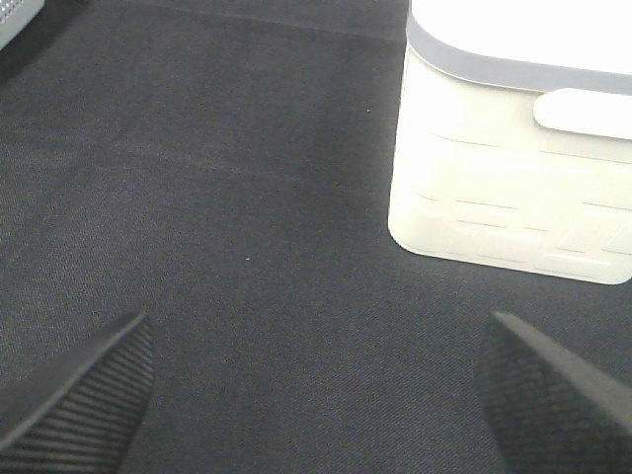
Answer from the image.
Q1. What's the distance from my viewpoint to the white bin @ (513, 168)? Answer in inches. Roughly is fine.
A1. around 13 inches

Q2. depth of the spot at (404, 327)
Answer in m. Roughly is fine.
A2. around 0.39 metres

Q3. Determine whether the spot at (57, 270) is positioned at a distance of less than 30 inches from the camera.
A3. yes

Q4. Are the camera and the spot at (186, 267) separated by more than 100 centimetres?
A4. no

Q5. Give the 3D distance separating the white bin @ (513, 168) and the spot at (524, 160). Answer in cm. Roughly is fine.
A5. around 1 centimetre

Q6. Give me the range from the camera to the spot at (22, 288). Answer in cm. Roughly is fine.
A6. around 39 centimetres

